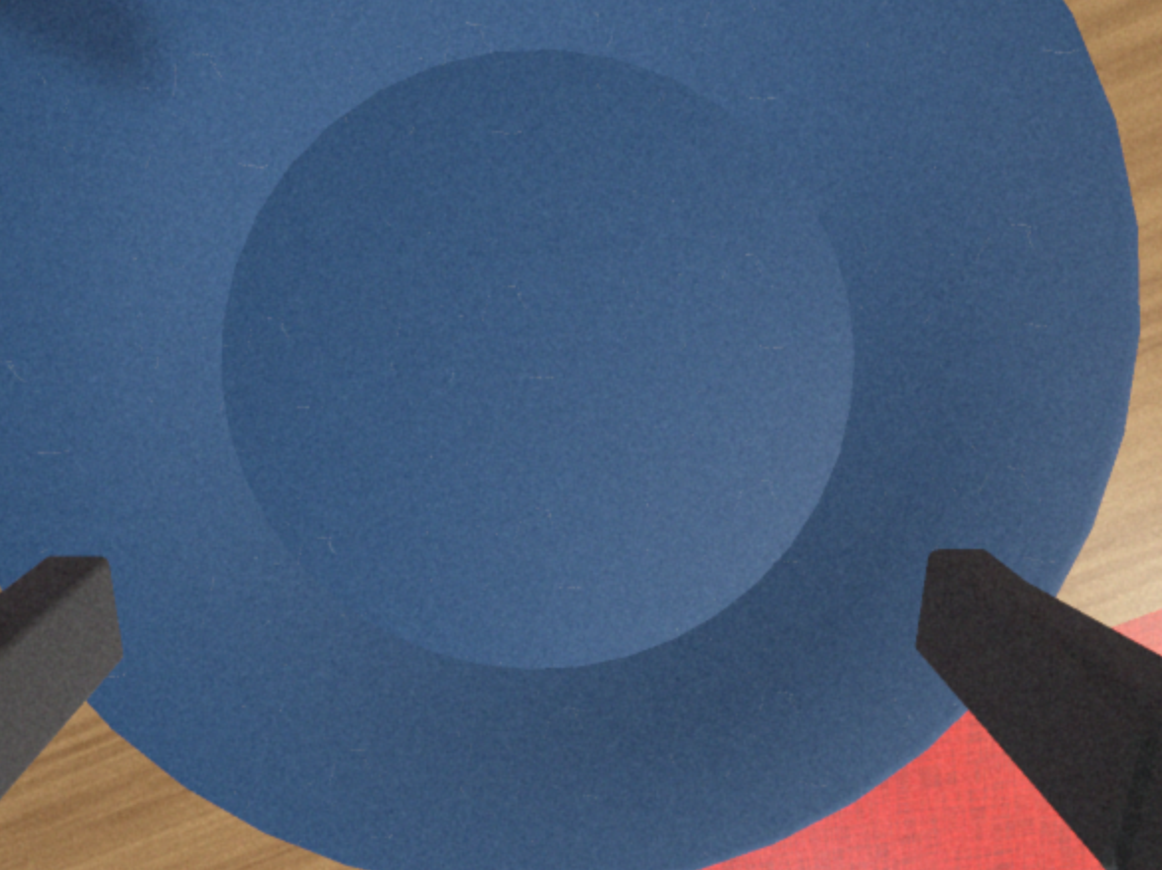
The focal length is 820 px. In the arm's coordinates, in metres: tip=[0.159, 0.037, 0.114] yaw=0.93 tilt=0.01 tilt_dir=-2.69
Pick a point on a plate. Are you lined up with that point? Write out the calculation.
Plate: at (530, 369)
Going straight down, the gripper lands at: (528, 408)
Offset right in the picture ≈ 0.001 m
Offset up in the picture ≈ 0.009 m
Picture right, in the arm's axes = (cos(yaw), sin(yaw)) = (cos(0.93), sin(0.93)) = (0.598, 0.802)
Picture up, in the arm's axes = (-sin(yaw), cos(yaw)) = (-0.802, 0.598)
Move = offset right · picture right + offset up · picture up = 0.001 · (0.598, 0.802) + 0.009 · (-0.802, 0.598) = (-0.007, 0.006) m
New position = tip + move = (0.159, 0.037) + (-0.007, 0.006) = (0.152, 0.043) m
Length of the move = √((-0.007)² + 0.006²) = 0.009 m
Lined up (within 0.02 m)? 0.009 < 0.02, so yes
